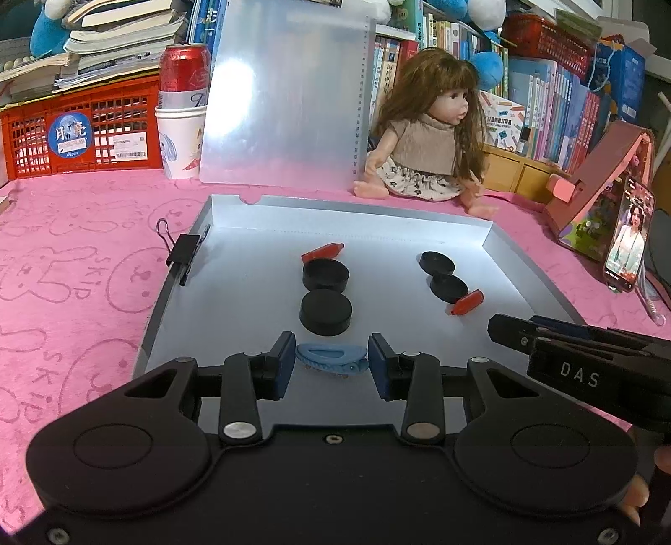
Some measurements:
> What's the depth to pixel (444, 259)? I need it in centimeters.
28.3 cm, roughly.
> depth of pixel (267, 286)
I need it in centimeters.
Looks like 22.1 cm.
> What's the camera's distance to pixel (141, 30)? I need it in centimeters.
It's roughly 27.8 cm from the lens.
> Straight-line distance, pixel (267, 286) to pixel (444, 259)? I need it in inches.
Roughly 6.5 in.
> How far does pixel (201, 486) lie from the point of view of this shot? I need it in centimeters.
Its depth is about 4.1 cm.
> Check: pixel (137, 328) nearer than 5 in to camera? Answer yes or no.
no
